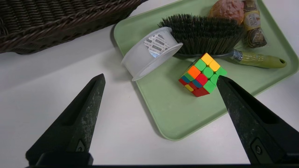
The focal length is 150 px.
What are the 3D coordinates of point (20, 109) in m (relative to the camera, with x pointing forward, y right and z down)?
(0.269, -0.232, 0.044)

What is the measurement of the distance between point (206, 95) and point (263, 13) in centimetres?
27.4

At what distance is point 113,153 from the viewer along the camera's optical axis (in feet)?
0.90

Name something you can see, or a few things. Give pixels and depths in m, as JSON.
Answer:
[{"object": "cube", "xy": [202, 74], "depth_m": 0.265}]

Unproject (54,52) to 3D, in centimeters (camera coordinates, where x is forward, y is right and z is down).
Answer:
(29.6, -18.8, -6.5)

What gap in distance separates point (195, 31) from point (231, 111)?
19.9cm

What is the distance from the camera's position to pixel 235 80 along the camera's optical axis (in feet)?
1.10

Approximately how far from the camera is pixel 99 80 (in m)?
0.11

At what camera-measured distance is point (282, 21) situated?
0.39m

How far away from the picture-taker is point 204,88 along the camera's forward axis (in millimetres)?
264

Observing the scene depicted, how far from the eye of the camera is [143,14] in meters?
0.33

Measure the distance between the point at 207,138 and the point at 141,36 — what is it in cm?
25.3

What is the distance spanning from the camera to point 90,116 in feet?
0.29

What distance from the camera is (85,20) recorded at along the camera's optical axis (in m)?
0.22

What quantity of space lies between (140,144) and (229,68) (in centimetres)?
25.4

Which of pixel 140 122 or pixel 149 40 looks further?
pixel 140 122

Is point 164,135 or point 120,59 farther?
point 120,59

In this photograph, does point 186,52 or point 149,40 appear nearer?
point 149,40
